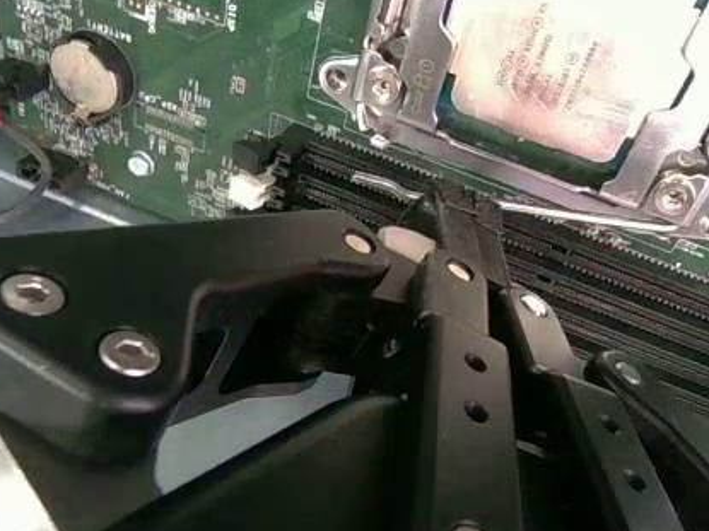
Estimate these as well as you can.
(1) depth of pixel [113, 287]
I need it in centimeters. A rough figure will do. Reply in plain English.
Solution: In this image, the depth of pixel [113, 287] is roughly 8 cm.
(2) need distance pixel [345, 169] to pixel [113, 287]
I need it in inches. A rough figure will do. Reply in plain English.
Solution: The distance of pixel [345, 169] from pixel [113, 287] is about 4 in.
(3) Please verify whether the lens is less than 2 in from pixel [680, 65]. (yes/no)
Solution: no
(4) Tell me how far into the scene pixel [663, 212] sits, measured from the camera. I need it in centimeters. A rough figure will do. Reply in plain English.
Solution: Pixel [663, 212] sits 15 cm from the camera.
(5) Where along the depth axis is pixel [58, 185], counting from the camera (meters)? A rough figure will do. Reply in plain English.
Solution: In camera coordinates, pixel [58, 185] has a depth of 0.20 m.
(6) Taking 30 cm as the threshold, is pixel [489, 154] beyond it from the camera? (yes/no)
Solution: no
